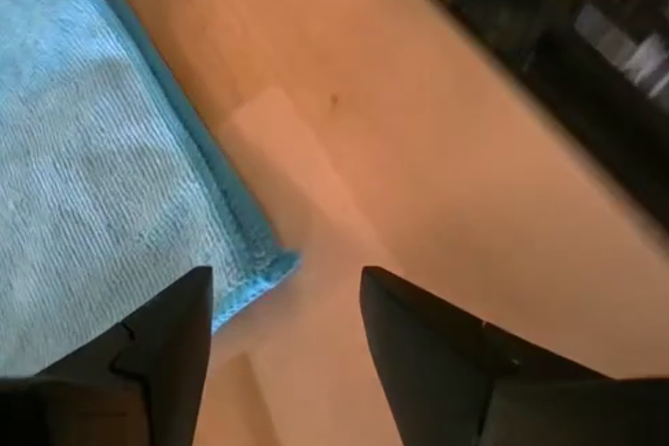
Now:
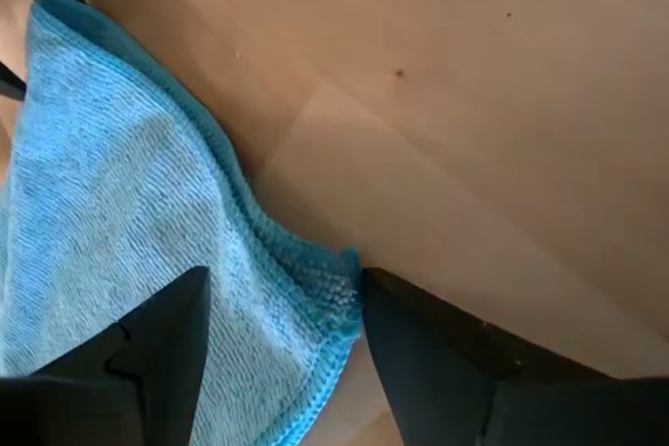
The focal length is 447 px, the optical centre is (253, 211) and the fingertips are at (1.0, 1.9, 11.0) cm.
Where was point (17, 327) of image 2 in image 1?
out of view
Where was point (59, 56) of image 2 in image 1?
out of view
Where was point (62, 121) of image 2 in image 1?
[22, 27]
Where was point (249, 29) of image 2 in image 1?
[227, 17]
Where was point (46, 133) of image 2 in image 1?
[1, 32]
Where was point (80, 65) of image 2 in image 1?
out of view
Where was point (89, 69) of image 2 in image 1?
out of view
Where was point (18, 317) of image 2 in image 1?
out of view
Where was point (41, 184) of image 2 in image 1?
out of view
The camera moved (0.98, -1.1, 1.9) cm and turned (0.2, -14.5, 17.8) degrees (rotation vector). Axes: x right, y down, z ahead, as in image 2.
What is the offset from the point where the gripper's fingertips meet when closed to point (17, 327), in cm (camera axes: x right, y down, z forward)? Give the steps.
Match in image 1: out of view, so can't triangulate
Depth ~ 19.4 cm
Right of the camera ~ -10.4 cm
Down from the camera ~ 5.1 cm
Offset = (right, down, depth) - fingertips = (-10.4, 5.1, 19.4) - (1.0, 1.9, 11.0) = (-11.4, 3.2, 8.4) cm
Between the fingers? no
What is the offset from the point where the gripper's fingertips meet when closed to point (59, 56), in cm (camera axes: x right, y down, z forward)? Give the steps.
Match in image 1: out of view, so can't triangulate
Depth ~ 17.1 cm
Right of the camera = (x - centre x) * depth / focal length = (59 - 253) * 17.1 / 447 = -7.4 cm
Down from the camera = (y - centre y) * depth / focal length = (56 - 211) * 17.1 / 447 = -5.9 cm
Offset = (right, down, depth) - fingertips = (-7.4, -5.9, 17.1) - (1.0, 1.9, 11.0) = (-8.4, -7.8, 6.1) cm
Between the fingers? no
